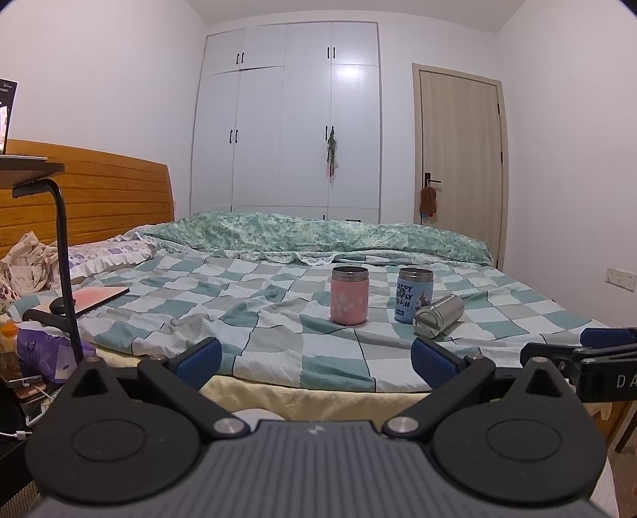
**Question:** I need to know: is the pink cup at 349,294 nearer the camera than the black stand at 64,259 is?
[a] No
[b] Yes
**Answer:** a

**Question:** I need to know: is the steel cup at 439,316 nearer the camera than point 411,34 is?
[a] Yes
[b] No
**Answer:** a

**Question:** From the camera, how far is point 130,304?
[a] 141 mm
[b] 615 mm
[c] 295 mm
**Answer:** b

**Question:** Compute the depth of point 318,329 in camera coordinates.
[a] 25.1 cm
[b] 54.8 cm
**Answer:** b

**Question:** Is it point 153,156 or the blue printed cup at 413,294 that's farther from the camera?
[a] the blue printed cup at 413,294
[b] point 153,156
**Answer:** b

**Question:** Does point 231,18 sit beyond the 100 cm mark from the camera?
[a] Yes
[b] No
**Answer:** a

